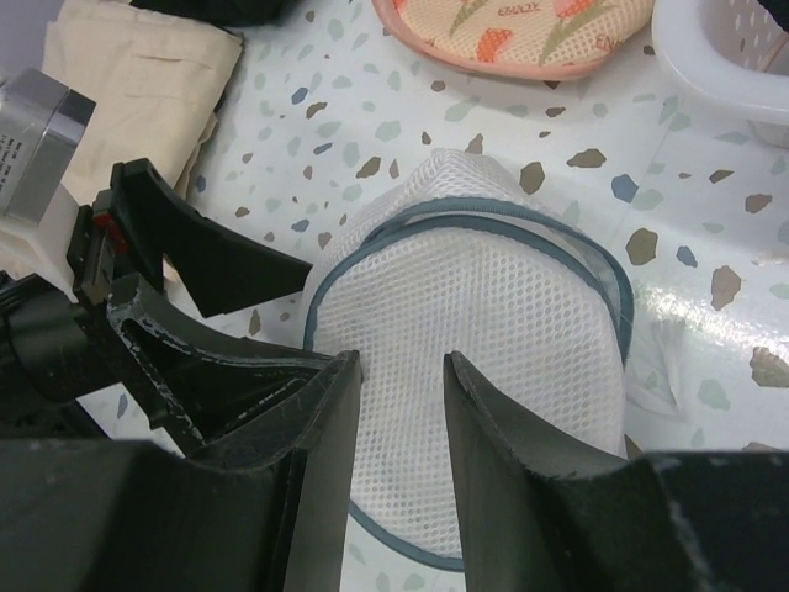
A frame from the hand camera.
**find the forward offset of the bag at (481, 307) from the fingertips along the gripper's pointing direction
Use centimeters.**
Roughly 5.9 cm

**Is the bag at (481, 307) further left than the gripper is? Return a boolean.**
False

